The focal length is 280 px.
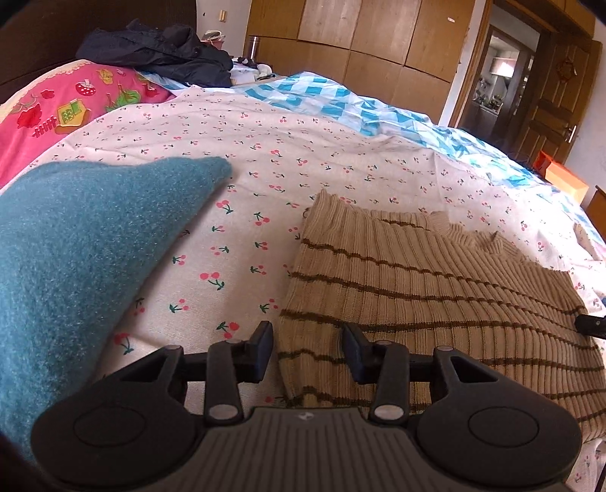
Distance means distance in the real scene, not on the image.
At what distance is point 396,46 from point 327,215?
2203 mm

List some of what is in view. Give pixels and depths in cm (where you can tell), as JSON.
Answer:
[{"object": "cherry-print bedspread", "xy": [264, 159], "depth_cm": 34.0}, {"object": "dark jacket", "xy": [159, 52], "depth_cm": 48.2}, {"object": "pink pillow", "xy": [76, 106]}, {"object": "teal knit garment", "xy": [76, 257], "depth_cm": 10.7}]

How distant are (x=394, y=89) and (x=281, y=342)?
230.2 cm

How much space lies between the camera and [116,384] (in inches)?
2.38

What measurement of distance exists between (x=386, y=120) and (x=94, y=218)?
0.795 meters

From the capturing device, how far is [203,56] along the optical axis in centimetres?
64.0

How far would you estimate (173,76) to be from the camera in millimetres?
566

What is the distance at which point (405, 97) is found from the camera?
1859 mm

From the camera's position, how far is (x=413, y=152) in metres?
0.438

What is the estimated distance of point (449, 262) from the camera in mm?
239

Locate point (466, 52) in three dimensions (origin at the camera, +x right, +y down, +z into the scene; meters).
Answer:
(1.534, -1.994, 1.783)

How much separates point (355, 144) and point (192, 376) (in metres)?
0.479

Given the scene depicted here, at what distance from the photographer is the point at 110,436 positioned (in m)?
0.042

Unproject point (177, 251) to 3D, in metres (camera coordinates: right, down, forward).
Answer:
(-0.099, -0.009, 0.203)

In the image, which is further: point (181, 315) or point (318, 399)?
point (181, 315)

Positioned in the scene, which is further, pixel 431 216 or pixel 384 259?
pixel 431 216

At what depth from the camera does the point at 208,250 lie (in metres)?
0.210

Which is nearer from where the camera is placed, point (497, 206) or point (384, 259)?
point (384, 259)
